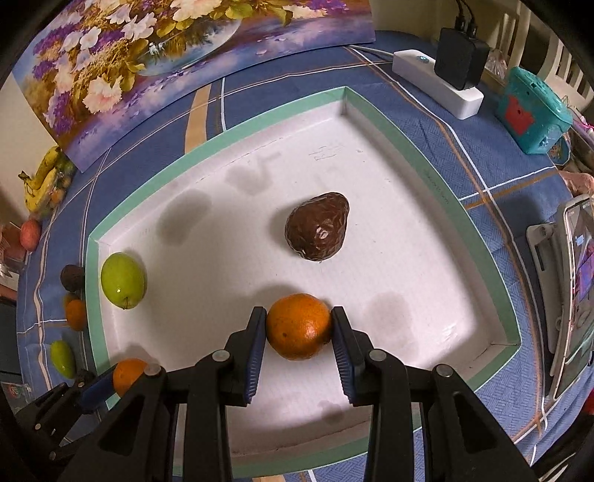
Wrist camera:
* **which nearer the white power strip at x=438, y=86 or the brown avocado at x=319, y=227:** the brown avocado
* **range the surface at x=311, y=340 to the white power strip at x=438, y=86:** 261 millimetres
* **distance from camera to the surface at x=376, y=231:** 136 millimetres
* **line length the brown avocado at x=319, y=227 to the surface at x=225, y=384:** 83 millimetres
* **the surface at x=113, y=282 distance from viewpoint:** 126 millimetres
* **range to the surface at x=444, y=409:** 45 millimetres
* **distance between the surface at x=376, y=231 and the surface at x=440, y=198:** 48 millimetres
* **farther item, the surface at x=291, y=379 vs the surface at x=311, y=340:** the surface at x=291, y=379
